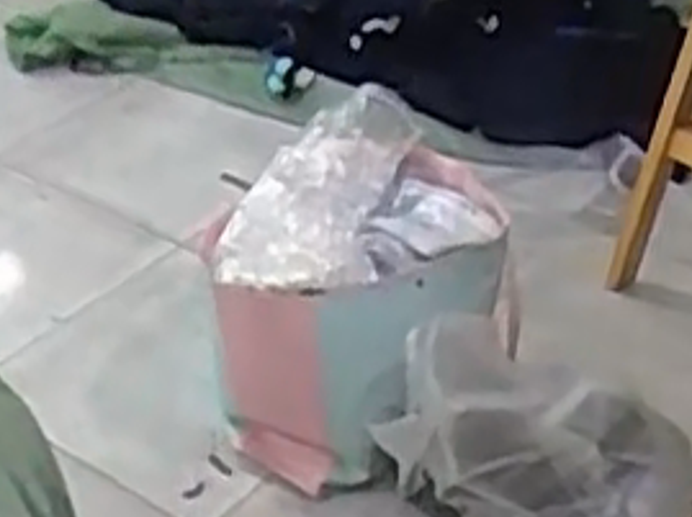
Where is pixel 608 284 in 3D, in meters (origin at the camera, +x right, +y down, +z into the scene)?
(0.366, 0.035, 2.100)

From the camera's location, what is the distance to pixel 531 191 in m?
2.262

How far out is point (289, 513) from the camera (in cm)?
172.3

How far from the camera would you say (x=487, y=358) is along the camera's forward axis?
64.25 inches

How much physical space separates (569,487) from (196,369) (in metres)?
0.513

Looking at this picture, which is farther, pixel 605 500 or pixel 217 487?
pixel 217 487

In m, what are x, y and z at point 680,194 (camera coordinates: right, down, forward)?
(0.503, -0.098, 2.258)

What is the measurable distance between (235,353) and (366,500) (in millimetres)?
224

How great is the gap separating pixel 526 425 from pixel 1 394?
1.784 ft

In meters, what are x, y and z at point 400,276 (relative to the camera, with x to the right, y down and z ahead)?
(0.060, 0.020, 1.657)

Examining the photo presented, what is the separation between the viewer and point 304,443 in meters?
1.746

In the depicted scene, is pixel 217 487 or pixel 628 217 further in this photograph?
pixel 628 217

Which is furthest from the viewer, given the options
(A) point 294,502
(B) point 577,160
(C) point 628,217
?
(B) point 577,160

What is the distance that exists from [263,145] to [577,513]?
99.6cm

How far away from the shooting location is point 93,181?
2.293 m

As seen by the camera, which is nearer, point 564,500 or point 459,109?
point 564,500

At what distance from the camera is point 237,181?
2.334 m

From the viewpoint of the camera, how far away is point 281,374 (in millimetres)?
1698

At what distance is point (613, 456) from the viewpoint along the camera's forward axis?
5.085 feet

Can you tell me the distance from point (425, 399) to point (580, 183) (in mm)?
754

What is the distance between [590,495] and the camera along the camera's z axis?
1562 millimetres

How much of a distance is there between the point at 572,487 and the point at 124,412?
627 mm

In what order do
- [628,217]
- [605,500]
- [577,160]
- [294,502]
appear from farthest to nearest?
[577,160]
[628,217]
[294,502]
[605,500]
